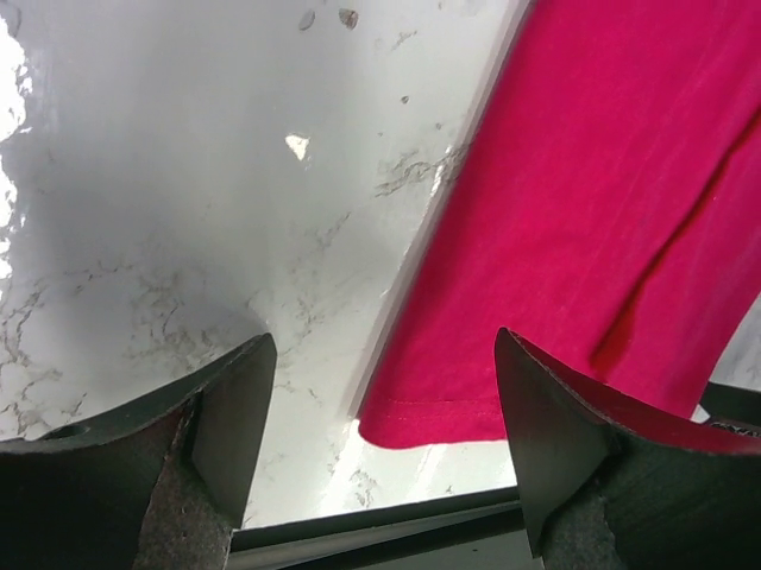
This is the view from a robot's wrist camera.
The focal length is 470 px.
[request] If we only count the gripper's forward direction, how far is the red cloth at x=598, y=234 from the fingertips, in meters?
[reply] roughly 0.065m
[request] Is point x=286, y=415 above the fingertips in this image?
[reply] no
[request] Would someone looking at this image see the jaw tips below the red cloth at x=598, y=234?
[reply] yes
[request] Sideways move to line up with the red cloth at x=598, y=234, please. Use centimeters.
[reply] 9.4cm to the right
